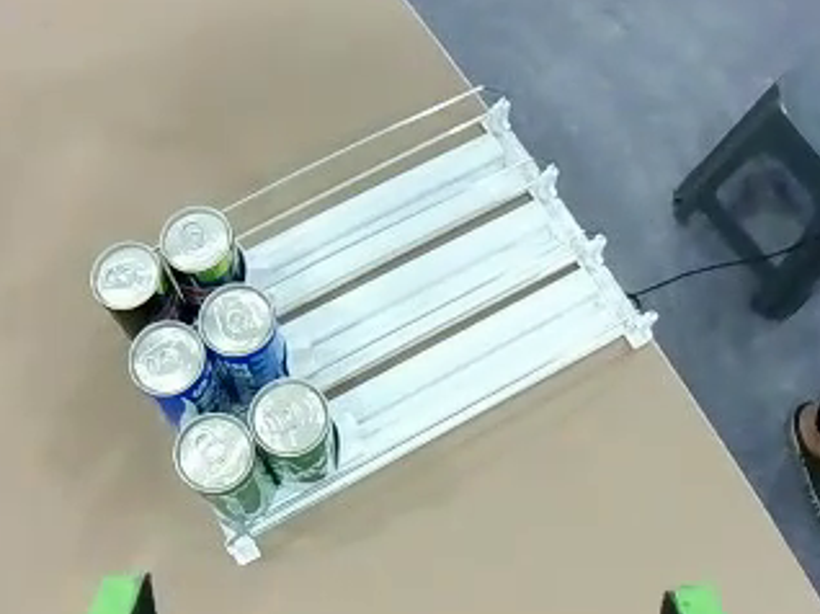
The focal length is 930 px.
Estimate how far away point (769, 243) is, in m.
1.76
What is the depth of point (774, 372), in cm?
170.8
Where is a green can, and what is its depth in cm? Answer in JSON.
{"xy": [297, 437], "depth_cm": 58.3}
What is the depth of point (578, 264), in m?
0.77
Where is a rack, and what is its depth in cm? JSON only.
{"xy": [452, 285], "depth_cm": 76.2}
